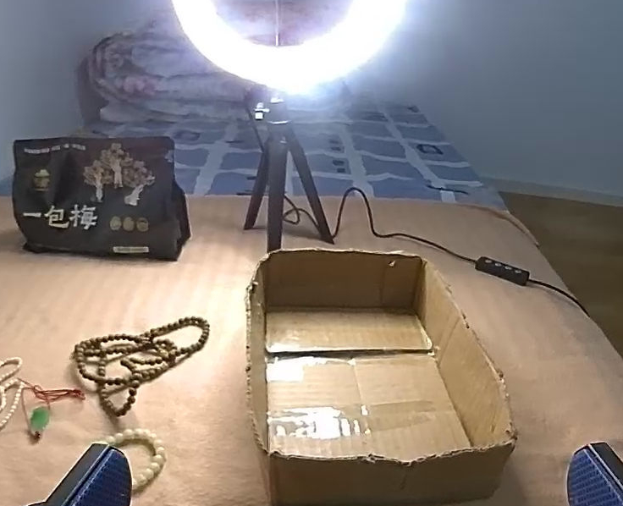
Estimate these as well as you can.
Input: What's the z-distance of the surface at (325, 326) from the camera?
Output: about 19.6 inches
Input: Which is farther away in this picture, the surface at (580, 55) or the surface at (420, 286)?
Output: the surface at (580, 55)
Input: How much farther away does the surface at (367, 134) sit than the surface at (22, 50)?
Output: about 13.8 inches
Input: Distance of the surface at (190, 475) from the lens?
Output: about 13.2 inches
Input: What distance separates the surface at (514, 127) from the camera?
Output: about 72.6 inches
